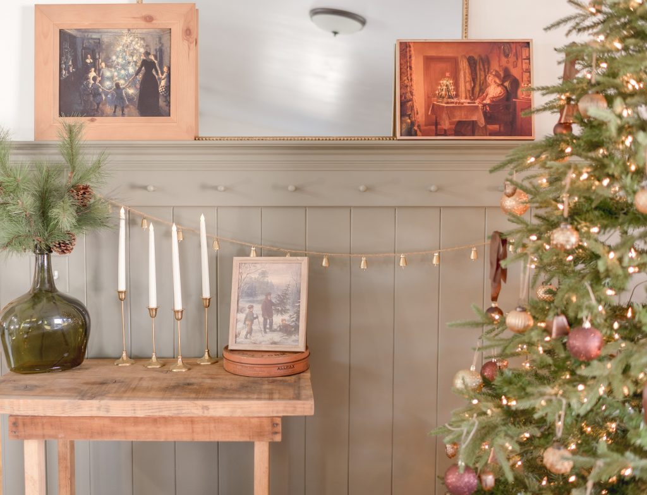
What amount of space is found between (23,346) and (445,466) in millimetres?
1292

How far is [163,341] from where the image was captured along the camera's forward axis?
1.61 meters

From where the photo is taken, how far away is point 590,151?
3.46 feet

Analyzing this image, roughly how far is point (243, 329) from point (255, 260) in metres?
0.20

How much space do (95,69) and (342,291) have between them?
1.01 m

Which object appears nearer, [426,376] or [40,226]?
[40,226]

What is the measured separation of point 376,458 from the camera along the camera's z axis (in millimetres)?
1622

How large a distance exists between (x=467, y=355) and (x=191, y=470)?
0.94 meters

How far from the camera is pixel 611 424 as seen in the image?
3.56 ft

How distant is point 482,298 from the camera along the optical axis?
1612mm

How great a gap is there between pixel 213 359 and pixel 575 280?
1012mm

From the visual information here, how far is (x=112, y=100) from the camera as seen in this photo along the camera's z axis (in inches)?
61.3

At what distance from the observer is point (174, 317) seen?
1605mm

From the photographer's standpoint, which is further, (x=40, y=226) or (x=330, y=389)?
(x=330, y=389)

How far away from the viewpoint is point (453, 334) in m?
1.62

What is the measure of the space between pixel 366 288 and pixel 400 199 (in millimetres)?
296

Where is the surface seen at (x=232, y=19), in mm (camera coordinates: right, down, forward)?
(-275, -694, 1564)

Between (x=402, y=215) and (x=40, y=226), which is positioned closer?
(x=40, y=226)

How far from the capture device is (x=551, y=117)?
161cm

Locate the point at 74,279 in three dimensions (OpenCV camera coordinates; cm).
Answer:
(-78, 10, 161)

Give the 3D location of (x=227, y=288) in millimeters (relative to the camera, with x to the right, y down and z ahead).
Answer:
(-298, 129, 1604)
